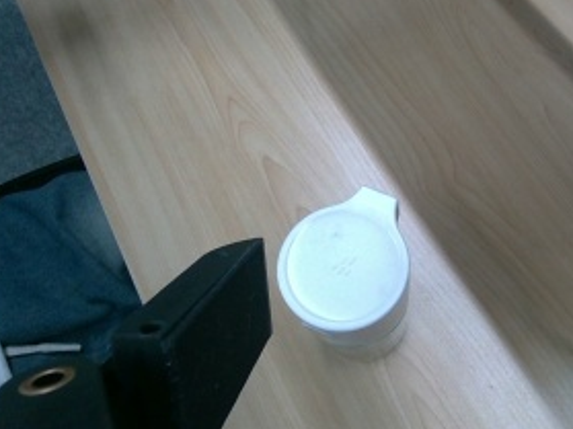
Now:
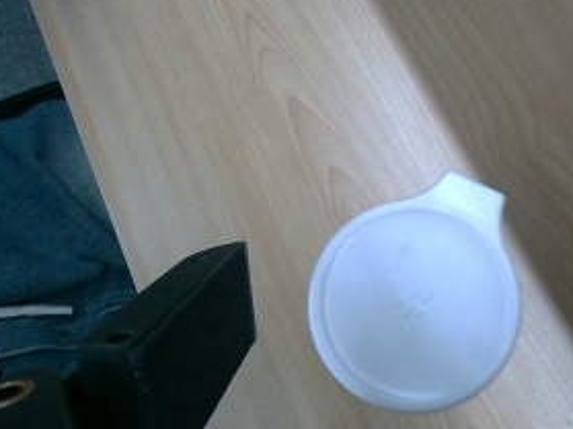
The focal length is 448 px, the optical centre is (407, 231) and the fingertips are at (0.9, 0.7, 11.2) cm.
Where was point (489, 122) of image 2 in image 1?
[418, 165]
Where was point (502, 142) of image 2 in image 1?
[428, 179]
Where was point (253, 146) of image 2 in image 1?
[236, 195]
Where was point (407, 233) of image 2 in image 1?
[338, 225]
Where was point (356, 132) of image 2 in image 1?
[315, 179]
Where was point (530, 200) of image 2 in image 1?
[452, 220]
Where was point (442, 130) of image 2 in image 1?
[381, 173]
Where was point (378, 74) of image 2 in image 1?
[331, 136]
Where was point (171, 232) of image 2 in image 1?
[172, 264]
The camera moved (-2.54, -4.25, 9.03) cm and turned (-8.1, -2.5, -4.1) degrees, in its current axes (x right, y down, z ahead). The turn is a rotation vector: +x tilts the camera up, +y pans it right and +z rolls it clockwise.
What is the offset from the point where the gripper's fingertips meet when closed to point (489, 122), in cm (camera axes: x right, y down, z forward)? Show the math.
Match in image 1: (418, 165)
Lens distortion: small
Without the rotation = (418, 165) rotated by (8.1, 2.5, 4.1) degrees = (445, 100)
Shift in x = 445 - 489 = -44 px
Pixels from centre = 445 - 407 = 38 px
Depth = (focal length * move right - pixels from centre * move ahead) / shift = (448 * (-2.54) - 38 * 9.03) / (-44) = (-1137.92 - 343.14) / (-44) = -1481.06 / (-44) = 33.7 cm
Right of the camera = (x - centre x) * depth / focal length = (489 - 407) * 33.7 / 448 = 6.2 cm
Down from the camera = (y - centre y) * depth / focal length = (122 - 231) * 33.7 / 448 = -8.2 cm
From the fingertips = (right, down, depth) - fingertips = (6.2, -8.2, 33.7) - (0.9, 0.7, 11.2) = (5.3, -8.9, 22.5) cm
Between the fingers? no
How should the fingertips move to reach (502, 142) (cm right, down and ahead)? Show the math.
Match in image 1: (428, 179)
Lens distortion: small
Without the rotation = (428, 179) rotated by (8.1, 2.5, 4.1) degrees = (455, 115)
Shift in x = 455 - 502 = -47 px
Pixels from centre = 455 - 407 = 48 px
Depth = (focal length * move right - pixels from centre * move ahead) / shift = (448 * (-2.54) - 48 * 9.03) / (-47) = (-1137.92 - 433.44) / (-47) = -1571.36 / (-47) = 33.4 cm
Right of the camera = (x - centre x) * depth / focal length = (502 - 407) * 33.4 / 448 = 7.1 cm
Down from the camera = (y - centre y) * depth / focal length = (142 - 231) * 33.4 / 448 = -6.6 cm
From the fingertips = (right, down, depth) - fingertips = (7.1, -6.6, 33.4) - (0.9, 0.7, 11.2) = (6.2, -7.3, 22.2) cm
Between the fingers? no
